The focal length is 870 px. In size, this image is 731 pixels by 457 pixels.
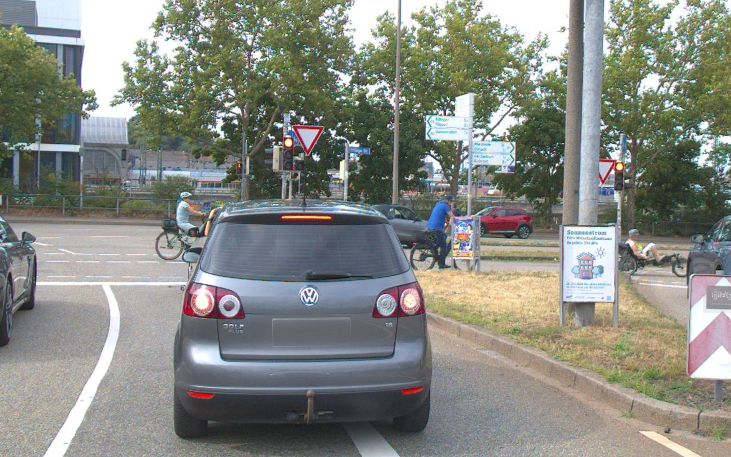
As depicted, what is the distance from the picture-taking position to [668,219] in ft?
179

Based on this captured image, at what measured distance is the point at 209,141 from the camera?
44428 mm

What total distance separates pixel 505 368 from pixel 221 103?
3662cm

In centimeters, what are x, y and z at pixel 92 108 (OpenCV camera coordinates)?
(-1359, -571, 4322)

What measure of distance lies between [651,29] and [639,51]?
213 cm

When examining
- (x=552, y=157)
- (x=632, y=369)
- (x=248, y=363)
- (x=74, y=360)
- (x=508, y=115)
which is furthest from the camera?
(x=508, y=115)

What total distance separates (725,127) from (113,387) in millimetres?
47244

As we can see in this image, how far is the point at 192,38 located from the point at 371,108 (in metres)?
10.7

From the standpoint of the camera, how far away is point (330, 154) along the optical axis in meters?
47.2

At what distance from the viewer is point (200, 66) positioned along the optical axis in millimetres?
42278

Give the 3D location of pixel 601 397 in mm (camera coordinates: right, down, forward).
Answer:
(1941, 1325, 7129)

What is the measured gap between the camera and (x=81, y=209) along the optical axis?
4206 centimetres

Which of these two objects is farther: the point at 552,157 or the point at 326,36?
the point at 552,157

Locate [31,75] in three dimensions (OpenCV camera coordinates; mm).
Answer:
(-15542, -6800, 40386)

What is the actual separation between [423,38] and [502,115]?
20.0ft

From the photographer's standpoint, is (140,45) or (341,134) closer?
(140,45)

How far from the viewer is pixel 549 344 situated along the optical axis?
8.71 metres

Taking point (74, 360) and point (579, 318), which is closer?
point (74, 360)

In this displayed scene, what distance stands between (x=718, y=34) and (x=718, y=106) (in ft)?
13.4

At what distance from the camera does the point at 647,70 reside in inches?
1902

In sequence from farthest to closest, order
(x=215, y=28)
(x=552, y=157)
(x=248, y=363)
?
(x=552, y=157) → (x=215, y=28) → (x=248, y=363)

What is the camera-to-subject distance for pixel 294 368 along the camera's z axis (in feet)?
17.4

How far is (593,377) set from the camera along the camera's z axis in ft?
24.1
